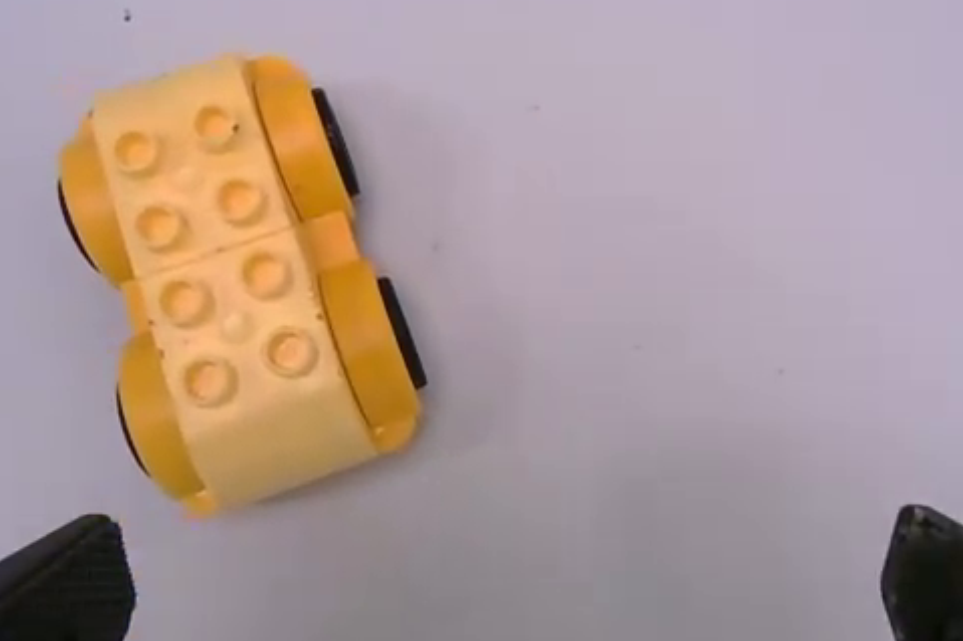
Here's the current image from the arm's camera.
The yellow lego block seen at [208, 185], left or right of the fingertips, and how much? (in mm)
Left by 58 millimetres

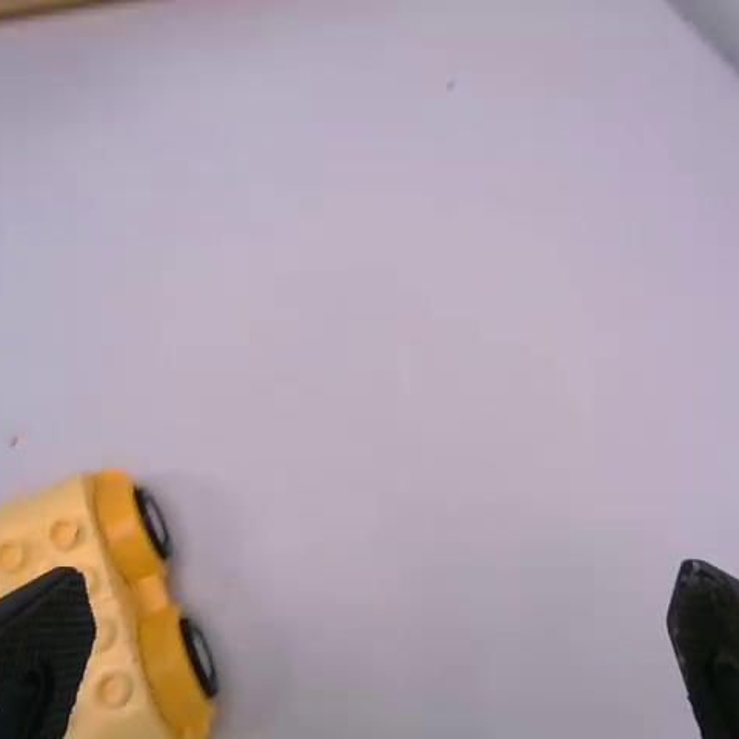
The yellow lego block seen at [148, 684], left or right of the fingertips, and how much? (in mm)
Left by 65 millimetres

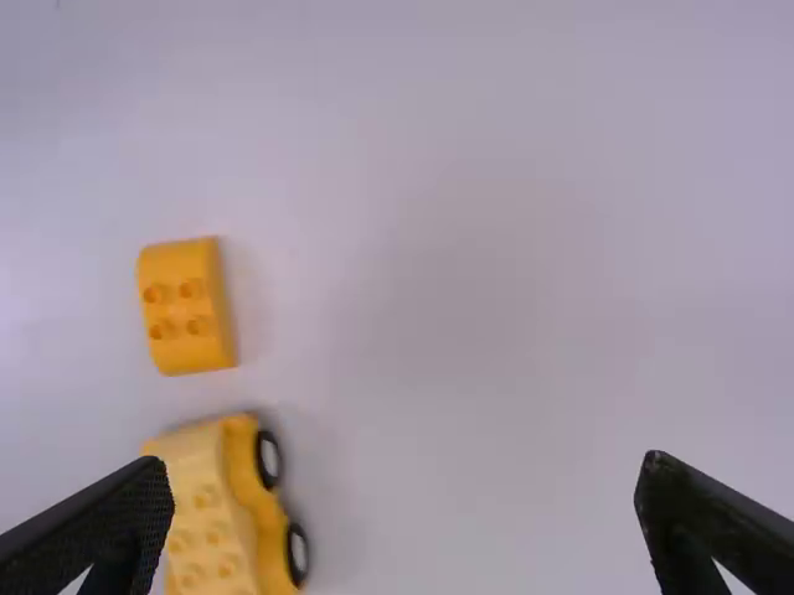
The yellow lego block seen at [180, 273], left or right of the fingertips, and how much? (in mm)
Left by 94 millimetres

